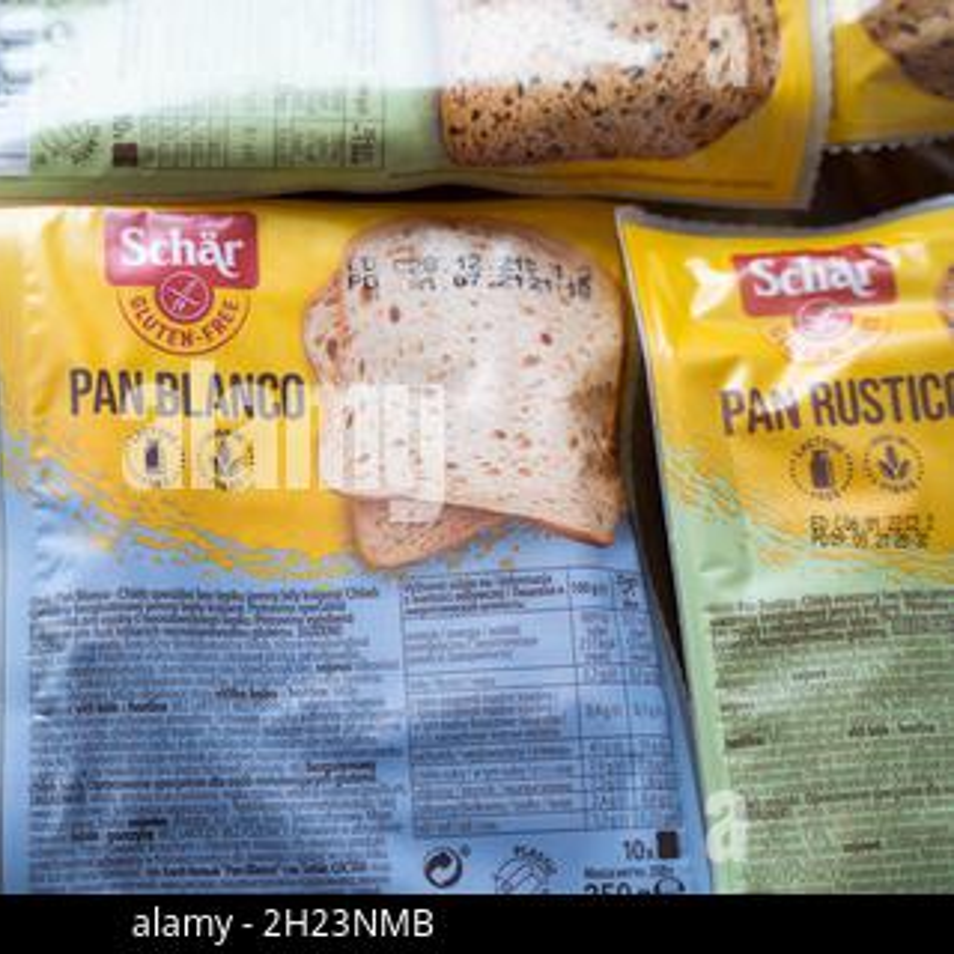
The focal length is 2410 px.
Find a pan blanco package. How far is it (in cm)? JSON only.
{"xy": [308, 561], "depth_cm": 57.3}
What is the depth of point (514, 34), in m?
0.582
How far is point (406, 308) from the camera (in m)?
0.583
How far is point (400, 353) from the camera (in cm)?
58.0
